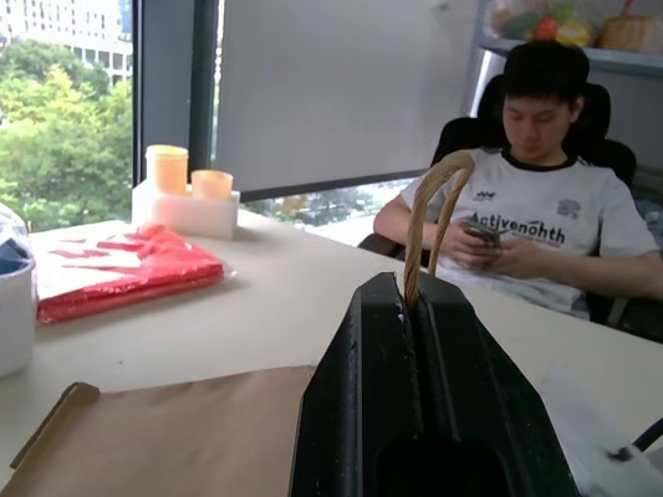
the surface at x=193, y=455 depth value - 12.7 inches.
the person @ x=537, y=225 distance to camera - 39.8 inches.
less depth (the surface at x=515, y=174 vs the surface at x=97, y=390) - The surface at x=97, y=390.
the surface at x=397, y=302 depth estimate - 3.1 inches.
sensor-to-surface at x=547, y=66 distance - 38.4 inches.
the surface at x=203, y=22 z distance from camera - 39.2 inches.
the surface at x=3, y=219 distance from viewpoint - 16.6 inches.
